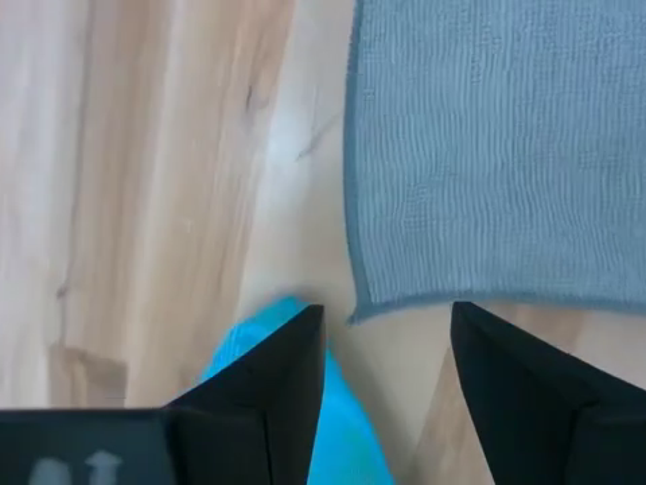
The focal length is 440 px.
farther from viewpoint point (641, 404) vs point (322, 39) - Point (322, 39)
